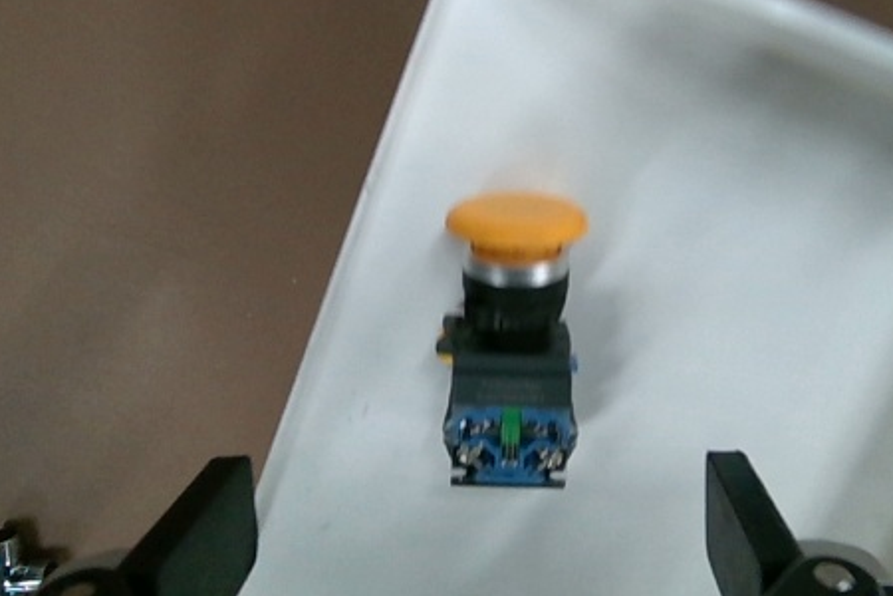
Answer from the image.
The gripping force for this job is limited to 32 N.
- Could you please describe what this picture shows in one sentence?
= A push-button switch with an orange mushroom-shaped cap and a black and blue body lies in a white tray on a brown surface, with two dark gripper fingers at the lower edge.
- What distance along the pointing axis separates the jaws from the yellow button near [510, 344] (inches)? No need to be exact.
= 4
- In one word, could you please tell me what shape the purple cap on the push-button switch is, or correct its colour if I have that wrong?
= Orange
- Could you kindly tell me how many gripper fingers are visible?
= Two gripper fingers
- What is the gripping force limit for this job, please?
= 32 N
